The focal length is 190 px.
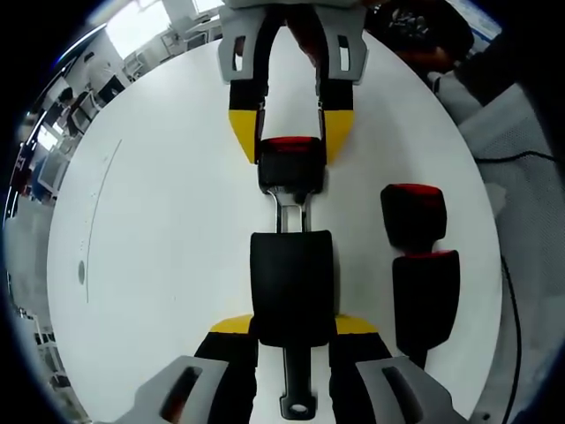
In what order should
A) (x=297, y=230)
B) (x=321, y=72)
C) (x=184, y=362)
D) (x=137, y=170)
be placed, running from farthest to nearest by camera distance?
(x=137, y=170) → (x=297, y=230) → (x=321, y=72) → (x=184, y=362)

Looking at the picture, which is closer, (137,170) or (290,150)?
(290,150)

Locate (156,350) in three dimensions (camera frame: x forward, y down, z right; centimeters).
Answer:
(12.0, 12.5, -13.6)

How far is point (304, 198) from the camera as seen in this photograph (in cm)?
13.4

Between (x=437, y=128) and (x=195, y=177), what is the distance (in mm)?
293

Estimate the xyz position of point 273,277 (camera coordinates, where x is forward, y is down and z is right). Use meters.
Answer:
(0.103, 0.030, -0.010)

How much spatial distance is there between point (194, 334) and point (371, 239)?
16.5cm

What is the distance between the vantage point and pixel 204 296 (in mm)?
133

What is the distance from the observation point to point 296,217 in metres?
0.14

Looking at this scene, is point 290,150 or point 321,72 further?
point 290,150

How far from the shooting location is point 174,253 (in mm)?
145

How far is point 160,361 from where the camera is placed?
0.12m

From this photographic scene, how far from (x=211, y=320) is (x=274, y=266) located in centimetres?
7.9

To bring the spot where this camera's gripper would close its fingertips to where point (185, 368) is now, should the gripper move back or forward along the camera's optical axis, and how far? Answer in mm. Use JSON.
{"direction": "back", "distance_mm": 69}

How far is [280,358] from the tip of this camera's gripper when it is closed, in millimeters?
43

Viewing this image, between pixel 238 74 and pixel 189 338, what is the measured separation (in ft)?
0.68

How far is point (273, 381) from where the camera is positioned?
11.1 cm

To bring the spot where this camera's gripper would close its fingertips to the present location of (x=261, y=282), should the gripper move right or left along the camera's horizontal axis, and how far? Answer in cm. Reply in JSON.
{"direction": "left", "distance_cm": 2.1}

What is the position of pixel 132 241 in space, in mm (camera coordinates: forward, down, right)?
(152, 17, -176)

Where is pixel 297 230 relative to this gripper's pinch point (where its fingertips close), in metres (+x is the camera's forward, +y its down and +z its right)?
(0.025, -0.055, 0.001)

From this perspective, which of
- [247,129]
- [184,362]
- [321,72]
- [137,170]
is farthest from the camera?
[137,170]

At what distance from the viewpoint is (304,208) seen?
13.8 cm

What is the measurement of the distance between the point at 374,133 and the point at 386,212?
0.09 meters

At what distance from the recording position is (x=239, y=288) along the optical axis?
13.3cm

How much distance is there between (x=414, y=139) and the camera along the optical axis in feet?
0.52

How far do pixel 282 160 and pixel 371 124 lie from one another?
0.376 feet

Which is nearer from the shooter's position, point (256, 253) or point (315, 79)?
point (256, 253)
